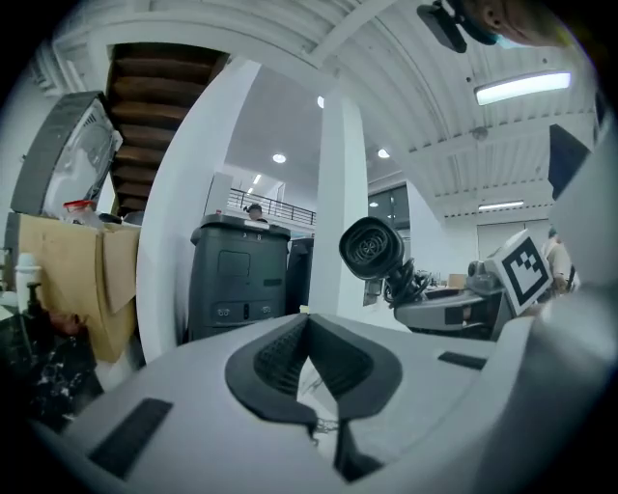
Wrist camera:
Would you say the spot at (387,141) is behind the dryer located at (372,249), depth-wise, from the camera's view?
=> Yes.
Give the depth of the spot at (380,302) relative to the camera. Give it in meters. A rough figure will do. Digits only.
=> 1.18
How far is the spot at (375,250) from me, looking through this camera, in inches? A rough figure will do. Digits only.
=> 6
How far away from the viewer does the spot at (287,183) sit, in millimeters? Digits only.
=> 6427
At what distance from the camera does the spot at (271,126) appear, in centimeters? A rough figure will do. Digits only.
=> 365
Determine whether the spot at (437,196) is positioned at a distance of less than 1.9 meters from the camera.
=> No.
